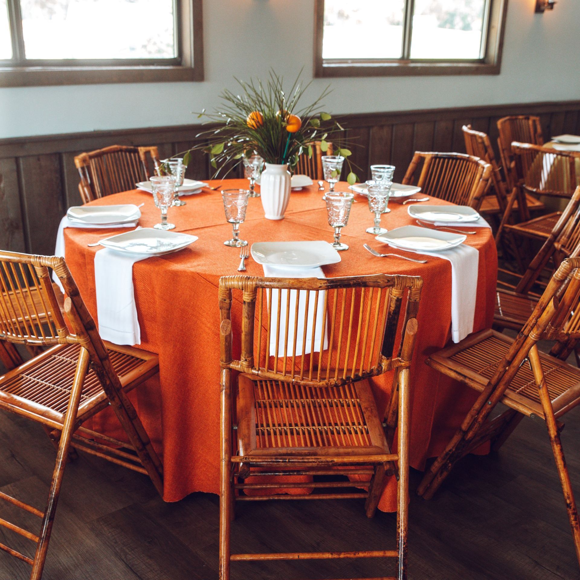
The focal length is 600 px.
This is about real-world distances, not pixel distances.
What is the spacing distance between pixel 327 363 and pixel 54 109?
2.18 m

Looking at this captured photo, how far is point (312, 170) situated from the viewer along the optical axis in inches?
135

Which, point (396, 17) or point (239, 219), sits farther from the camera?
point (396, 17)

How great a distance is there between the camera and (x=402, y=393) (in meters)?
1.54

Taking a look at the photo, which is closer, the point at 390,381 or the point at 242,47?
the point at 390,381

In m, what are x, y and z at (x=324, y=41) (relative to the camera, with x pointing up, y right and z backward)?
(1.71, 0.24, -4.14)

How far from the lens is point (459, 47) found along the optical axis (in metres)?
4.86

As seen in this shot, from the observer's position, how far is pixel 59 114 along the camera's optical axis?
3127 millimetres

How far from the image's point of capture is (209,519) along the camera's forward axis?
6.21 feet

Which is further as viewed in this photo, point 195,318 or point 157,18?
point 157,18

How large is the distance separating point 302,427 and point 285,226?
86 centimetres

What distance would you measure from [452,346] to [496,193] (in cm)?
232

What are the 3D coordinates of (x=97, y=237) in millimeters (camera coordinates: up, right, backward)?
(172, -633, -1986)

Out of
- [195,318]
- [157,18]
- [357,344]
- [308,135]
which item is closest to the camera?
[357,344]

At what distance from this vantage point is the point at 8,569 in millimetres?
1685

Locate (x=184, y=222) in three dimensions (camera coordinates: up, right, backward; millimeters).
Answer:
(245, -387, -2203)

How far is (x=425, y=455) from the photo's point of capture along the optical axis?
204cm

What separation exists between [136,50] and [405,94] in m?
2.05

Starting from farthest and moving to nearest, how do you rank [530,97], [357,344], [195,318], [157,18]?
[530,97], [157,18], [195,318], [357,344]

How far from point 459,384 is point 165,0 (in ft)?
8.88

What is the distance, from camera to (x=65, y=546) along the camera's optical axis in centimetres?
177

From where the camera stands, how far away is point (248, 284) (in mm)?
1314

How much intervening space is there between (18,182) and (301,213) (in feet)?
5.37
